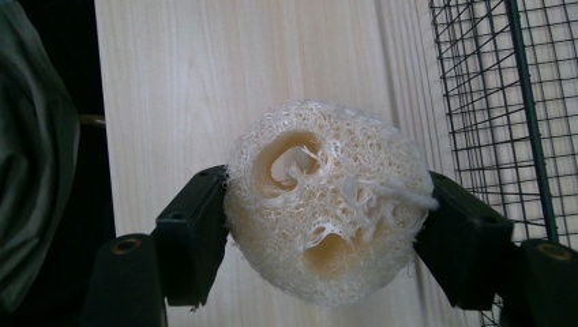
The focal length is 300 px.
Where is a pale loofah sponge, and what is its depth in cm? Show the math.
Pixel: (330, 200)
Edge pixels: (231, 156), (411, 243)
Size in pixels = √((411 - 231)² + (243 - 156)²) = 200 px
True size ≈ 5.8 cm
Depth = focal length × true size / size in pixels = 300 × 5.8 / 200 = 8.7 cm
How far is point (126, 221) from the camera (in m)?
0.21
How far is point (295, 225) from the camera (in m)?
0.08
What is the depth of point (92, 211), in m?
0.31
